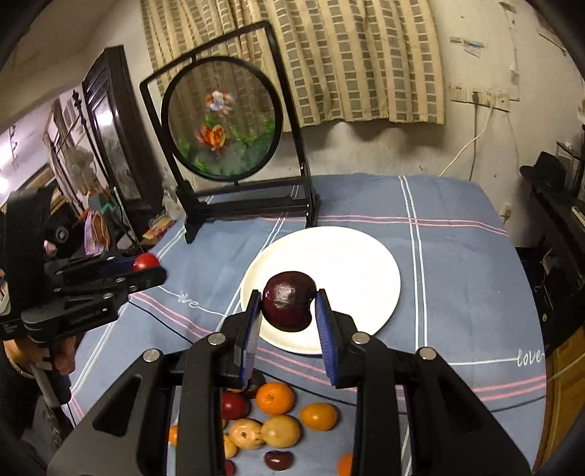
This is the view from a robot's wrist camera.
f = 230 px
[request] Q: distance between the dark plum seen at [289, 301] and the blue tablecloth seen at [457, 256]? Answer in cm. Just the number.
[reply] 36.4
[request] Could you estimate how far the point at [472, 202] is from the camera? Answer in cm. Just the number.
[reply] 40.7
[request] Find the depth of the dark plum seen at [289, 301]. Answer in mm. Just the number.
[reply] 108
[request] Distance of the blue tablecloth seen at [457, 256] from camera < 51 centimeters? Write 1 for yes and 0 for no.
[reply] 1
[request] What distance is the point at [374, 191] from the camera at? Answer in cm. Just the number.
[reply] 52.7
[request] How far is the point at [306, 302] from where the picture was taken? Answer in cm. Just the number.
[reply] 11.1
